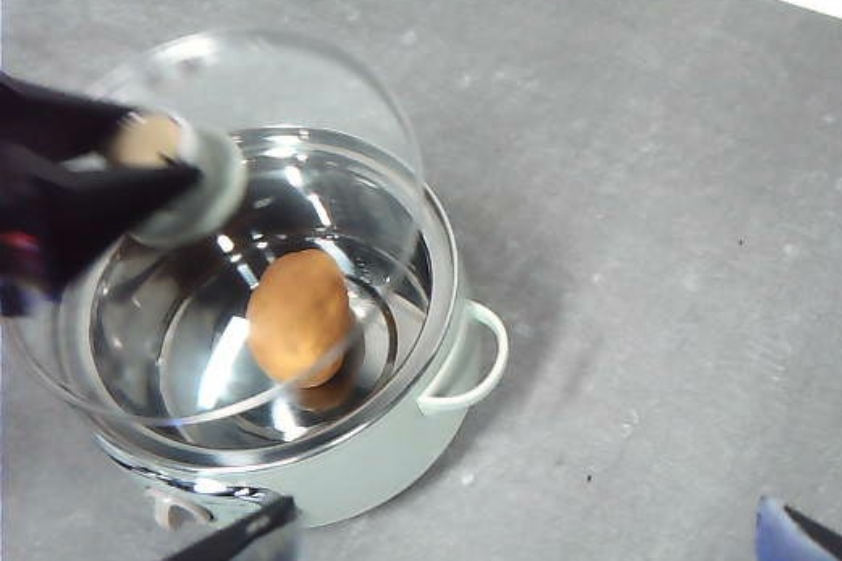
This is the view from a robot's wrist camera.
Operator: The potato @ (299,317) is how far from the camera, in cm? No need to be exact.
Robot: around 45 cm
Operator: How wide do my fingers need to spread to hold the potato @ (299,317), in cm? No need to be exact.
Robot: around 6 cm
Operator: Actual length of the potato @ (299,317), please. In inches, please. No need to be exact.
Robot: around 4 in
